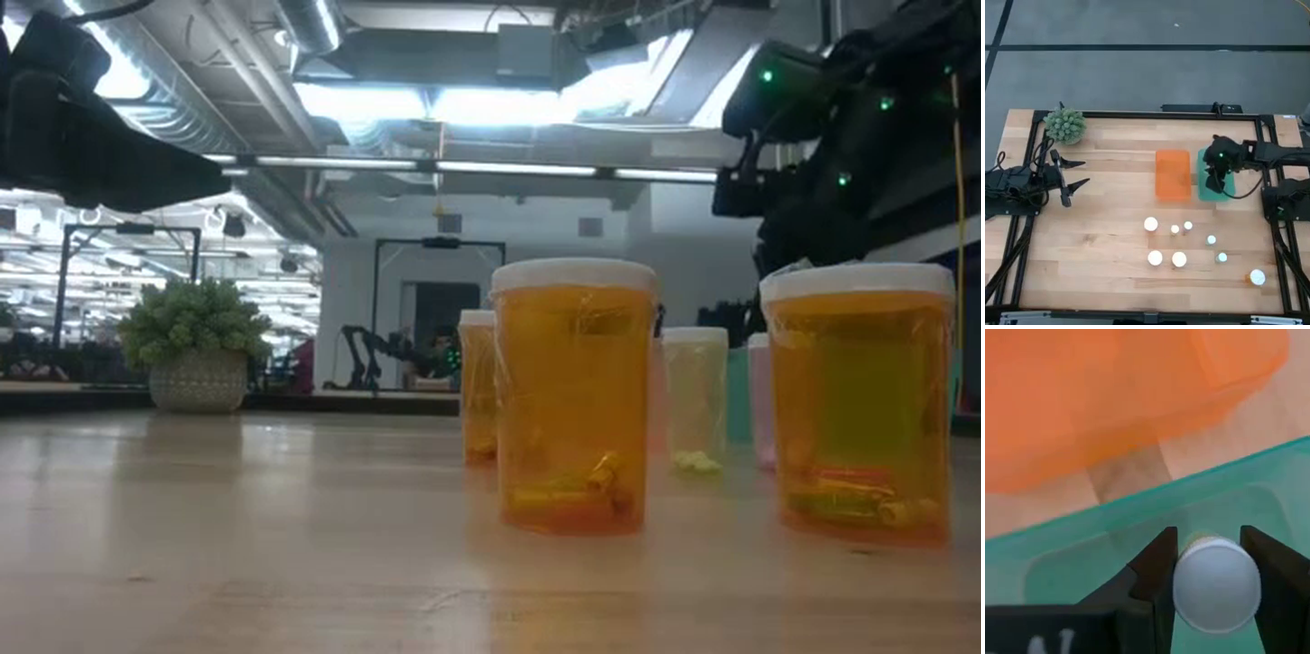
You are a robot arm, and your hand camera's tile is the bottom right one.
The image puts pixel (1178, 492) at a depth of 181 mm.
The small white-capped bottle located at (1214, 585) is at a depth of 74 mm.
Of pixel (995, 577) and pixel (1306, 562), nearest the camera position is pixel (1306, 562).
